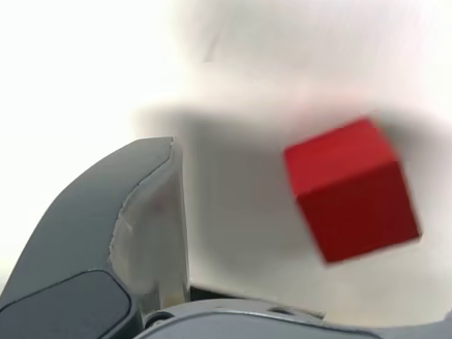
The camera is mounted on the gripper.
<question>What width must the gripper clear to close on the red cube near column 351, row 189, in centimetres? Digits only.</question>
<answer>3.8</answer>
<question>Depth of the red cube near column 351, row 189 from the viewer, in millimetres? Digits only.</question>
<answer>148</answer>
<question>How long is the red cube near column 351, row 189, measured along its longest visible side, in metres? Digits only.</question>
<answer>0.053</answer>
